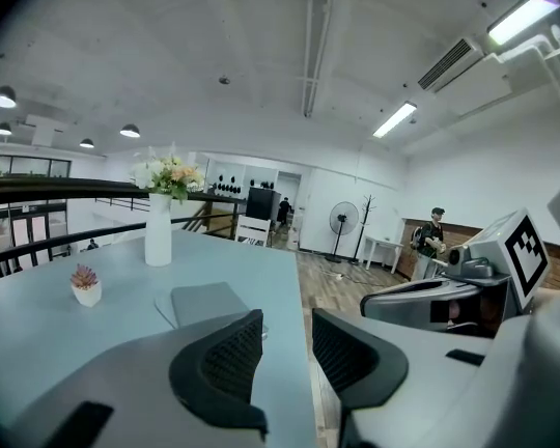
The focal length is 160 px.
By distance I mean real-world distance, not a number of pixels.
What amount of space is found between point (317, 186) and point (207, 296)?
369.2cm

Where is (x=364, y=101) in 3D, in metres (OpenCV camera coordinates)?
(1.639, -2.480, 2.429)

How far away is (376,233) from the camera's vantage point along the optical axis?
11.652ft

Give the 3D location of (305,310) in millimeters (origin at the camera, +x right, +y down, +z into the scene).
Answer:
(267, 931, 1524)

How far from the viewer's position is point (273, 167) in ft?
16.652

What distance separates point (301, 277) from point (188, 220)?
5.952ft

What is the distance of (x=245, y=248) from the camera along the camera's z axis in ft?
2.822

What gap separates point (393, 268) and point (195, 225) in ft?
16.239

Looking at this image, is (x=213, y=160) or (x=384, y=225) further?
(x=213, y=160)

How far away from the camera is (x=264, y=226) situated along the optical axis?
1.716 meters

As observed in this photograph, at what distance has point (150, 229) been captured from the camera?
0.429 m

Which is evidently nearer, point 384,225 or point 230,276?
point 230,276

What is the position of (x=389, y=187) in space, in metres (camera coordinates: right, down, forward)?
(2.821, -0.989, 3.495)

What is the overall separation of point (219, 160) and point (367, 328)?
622.2 centimetres

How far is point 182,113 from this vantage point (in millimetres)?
3571

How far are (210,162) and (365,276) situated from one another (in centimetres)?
602.9

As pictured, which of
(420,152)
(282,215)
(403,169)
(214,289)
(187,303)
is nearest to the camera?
(187,303)

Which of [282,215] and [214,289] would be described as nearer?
[214,289]

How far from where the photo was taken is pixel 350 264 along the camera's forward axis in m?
3.412

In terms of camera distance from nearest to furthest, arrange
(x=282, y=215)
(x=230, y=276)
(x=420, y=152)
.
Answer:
(x=230, y=276)
(x=420, y=152)
(x=282, y=215)

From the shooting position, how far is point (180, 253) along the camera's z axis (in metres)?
0.594

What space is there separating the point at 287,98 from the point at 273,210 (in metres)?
2.877

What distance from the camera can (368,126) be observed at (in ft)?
10.439
